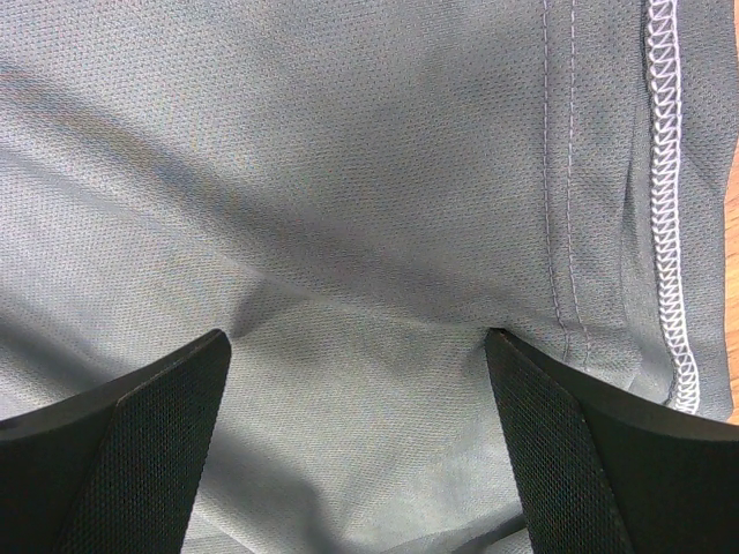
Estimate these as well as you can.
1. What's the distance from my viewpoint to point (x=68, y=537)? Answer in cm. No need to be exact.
Maybe 7cm.
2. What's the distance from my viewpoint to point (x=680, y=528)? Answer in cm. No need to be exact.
Maybe 6cm.
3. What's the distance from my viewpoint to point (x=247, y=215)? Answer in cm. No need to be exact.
Maybe 14cm.
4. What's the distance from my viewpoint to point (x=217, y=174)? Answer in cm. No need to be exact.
Maybe 13cm.
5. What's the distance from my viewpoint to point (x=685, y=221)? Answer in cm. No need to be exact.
Maybe 13cm.
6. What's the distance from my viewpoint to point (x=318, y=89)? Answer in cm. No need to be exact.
Maybe 12cm.
